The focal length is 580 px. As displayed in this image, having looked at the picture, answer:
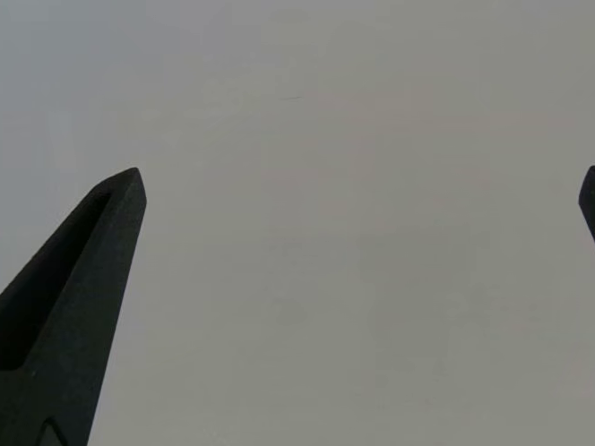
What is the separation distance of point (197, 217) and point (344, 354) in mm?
99

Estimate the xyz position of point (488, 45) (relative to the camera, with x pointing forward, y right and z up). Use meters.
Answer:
(0.362, 0.123, 0.114)

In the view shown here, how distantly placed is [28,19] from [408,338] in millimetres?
390

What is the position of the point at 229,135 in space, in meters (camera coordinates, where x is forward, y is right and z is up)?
(0.311, -0.036, 0.047)

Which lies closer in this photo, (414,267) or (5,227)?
(414,267)

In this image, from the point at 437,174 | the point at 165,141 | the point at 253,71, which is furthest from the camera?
the point at 253,71

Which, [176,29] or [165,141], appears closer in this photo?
[165,141]

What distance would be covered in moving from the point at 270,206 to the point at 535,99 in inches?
6.44

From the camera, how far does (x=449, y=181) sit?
0.270 metres

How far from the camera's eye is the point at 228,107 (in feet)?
1.084

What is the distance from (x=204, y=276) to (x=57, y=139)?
14.1 centimetres

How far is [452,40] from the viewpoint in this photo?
0.370 metres

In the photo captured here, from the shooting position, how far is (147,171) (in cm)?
29.4

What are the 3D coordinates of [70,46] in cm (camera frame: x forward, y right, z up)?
(40.4, -15.7, 12.3)

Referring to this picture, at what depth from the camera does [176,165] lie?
0.970 feet

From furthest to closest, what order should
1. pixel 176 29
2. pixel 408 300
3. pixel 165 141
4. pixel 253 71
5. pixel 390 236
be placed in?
pixel 176 29 > pixel 253 71 > pixel 165 141 > pixel 390 236 > pixel 408 300

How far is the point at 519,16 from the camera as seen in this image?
38.8 centimetres

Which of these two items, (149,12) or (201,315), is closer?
(201,315)

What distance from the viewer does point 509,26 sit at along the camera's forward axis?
0.380m

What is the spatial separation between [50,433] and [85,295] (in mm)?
21

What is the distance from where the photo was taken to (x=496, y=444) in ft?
0.590

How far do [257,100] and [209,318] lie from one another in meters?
0.154

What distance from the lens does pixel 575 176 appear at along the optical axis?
0.870ft
